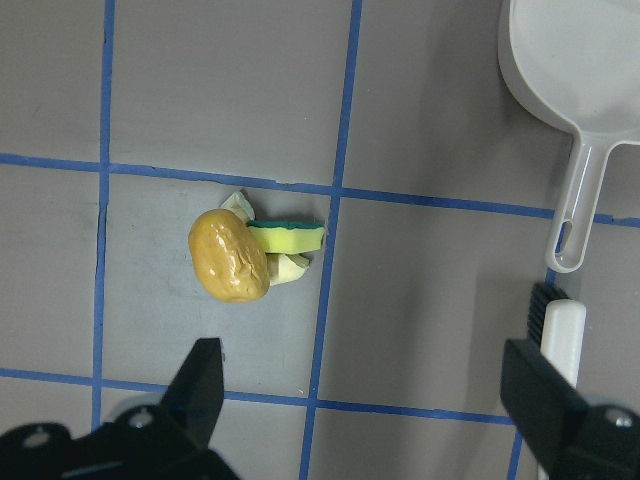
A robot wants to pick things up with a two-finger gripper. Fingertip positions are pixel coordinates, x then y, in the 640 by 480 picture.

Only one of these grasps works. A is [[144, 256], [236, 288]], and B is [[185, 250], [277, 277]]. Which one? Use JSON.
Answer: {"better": "B", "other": "finger_hits_object"}

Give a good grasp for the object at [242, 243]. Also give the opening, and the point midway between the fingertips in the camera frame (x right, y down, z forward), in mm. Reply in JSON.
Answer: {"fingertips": [[184, 238], [277, 265]], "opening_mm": 90, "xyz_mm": [-91, 12, 438]}

